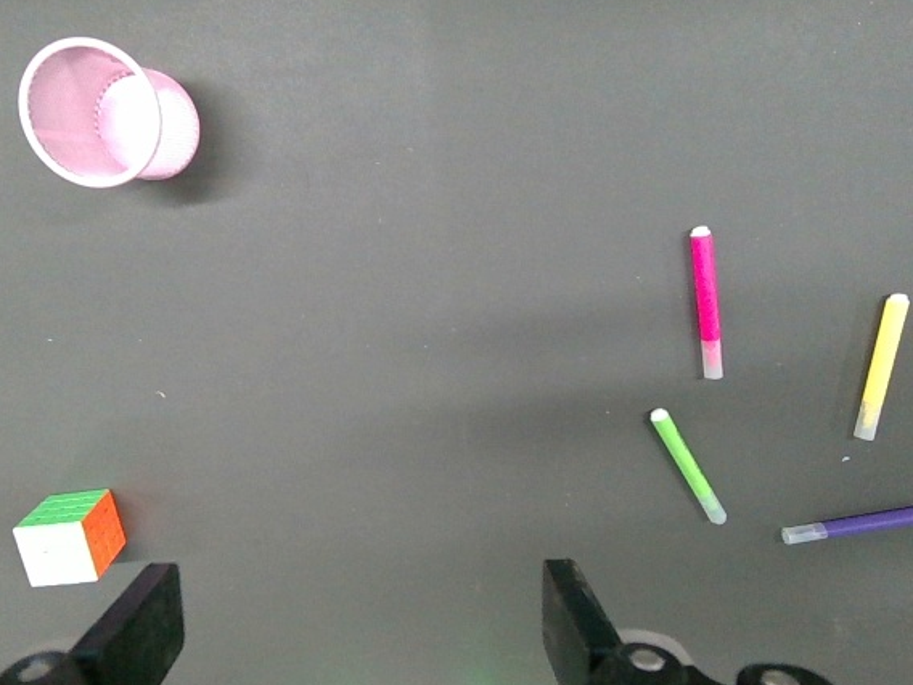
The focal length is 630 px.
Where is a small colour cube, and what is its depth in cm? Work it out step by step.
Position in the image: (71, 537)
Endpoints: (63, 494), (75, 583)
Apparent span = sqrt((75 - 63)**2 + (583 - 494)**2) = 90 px
True span ~ 8.4 cm
Depth = focal length * true span / apparent span = 630 * 8.4 / 90 = 58.8 cm
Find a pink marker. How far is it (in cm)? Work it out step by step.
Position in the image: (704, 264)
Endpoints: (700, 227), (714, 379)
Apparent span = sqrt((714 - 700)**2 + (379 - 227)**2) = 153 px
True span ~ 13.4 cm
Depth = focal length * true span / apparent span = 630 * 13.4 / 153 = 55.2 cm
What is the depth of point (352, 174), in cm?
50.2
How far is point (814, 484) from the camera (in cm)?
58.0
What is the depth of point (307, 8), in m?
0.467
